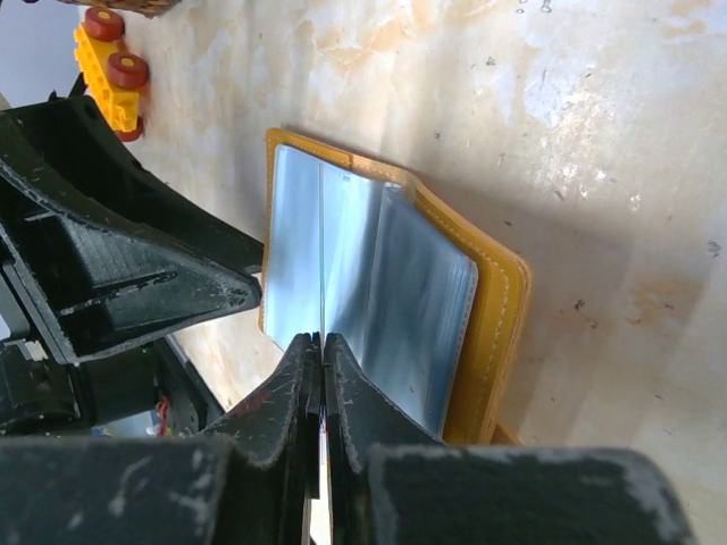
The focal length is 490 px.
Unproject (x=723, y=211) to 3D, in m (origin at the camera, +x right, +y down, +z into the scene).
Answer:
(0.070, -0.012, 0.100)

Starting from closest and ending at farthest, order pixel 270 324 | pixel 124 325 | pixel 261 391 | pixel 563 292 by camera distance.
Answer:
pixel 261 391 < pixel 563 292 < pixel 124 325 < pixel 270 324

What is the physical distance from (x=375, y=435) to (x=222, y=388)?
290 millimetres

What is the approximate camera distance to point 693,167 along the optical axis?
102mm

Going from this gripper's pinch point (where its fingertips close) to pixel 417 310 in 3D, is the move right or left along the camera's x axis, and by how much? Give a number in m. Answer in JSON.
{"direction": "right", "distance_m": 0.029}

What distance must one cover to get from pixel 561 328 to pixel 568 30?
0.072m

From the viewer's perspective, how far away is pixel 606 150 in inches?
4.52

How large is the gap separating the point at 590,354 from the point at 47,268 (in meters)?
0.197

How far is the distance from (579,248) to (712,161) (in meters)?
0.032

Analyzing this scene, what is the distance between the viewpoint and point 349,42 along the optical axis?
0.175 meters

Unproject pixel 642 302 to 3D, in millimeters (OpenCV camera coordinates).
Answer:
(63, 7, 114)

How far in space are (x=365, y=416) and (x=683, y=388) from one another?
2.92 inches

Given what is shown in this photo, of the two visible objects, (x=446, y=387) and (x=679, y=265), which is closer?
(x=679, y=265)

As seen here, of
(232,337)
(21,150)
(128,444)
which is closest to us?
(128,444)

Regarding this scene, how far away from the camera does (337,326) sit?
0.631 ft

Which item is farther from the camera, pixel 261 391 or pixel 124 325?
pixel 124 325

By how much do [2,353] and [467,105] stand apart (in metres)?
0.380

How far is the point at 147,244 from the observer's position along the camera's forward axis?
0.631 feet

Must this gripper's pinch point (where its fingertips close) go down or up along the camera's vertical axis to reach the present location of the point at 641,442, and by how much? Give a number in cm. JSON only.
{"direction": "down", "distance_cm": 1.9}

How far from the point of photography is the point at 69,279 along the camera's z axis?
0.199 metres

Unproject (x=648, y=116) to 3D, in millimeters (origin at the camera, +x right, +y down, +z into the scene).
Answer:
(60, -33, 107)

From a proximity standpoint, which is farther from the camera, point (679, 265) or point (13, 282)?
point (13, 282)

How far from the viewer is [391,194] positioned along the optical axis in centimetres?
15.9

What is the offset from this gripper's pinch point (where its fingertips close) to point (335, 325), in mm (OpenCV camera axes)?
(1, -1, 45)

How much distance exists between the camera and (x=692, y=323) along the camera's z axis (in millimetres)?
107

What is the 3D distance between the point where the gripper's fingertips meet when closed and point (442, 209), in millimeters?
54

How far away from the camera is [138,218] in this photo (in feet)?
0.735
